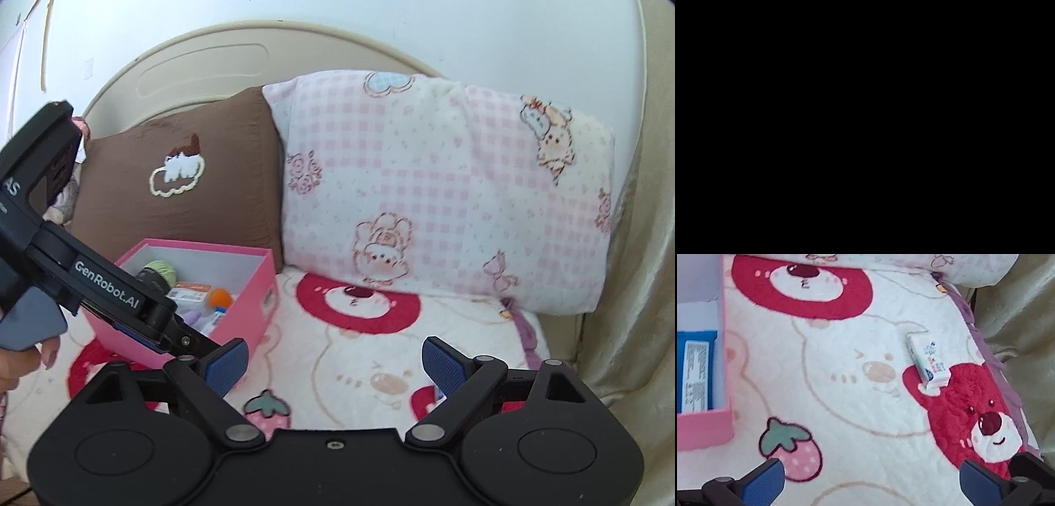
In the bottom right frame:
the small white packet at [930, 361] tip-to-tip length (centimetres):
9
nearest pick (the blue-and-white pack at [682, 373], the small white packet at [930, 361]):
blue-and-white pack
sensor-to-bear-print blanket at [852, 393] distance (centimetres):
38
